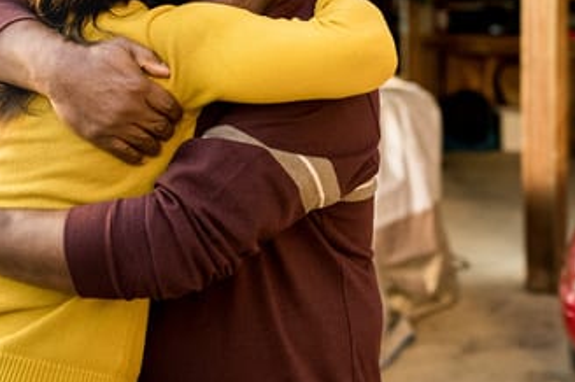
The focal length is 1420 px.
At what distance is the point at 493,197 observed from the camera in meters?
10.1

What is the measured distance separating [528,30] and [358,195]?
17.4ft

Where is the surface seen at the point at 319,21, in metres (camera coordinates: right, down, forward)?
(0.04, -0.20, 1.66)

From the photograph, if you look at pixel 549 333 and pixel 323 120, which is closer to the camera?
pixel 323 120

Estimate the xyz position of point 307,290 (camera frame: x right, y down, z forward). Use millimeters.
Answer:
(24, 117, 1688)

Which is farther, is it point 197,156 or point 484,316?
point 484,316

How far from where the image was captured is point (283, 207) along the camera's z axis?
157 cm

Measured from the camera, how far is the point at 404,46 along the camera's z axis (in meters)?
12.8

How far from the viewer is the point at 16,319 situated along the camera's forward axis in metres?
1.61

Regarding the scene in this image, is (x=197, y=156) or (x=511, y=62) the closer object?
(x=197, y=156)

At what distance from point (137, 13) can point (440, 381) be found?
3.97m

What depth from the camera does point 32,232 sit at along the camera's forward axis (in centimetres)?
157

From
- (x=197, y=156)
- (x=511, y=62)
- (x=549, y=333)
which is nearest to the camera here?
(x=197, y=156)

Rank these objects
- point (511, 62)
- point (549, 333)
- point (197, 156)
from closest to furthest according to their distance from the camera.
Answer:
point (197, 156)
point (549, 333)
point (511, 62)

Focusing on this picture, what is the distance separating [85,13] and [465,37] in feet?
38.3

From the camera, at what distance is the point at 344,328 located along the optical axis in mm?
1713

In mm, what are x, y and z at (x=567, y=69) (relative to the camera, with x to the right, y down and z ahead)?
(1401, -612, 7069)

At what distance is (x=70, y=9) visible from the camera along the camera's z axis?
1686 mm

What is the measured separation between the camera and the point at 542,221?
7.00 m

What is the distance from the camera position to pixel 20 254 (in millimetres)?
1565

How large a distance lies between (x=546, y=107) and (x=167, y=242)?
5.57m

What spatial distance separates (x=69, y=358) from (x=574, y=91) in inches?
450

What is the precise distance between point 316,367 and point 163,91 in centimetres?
38
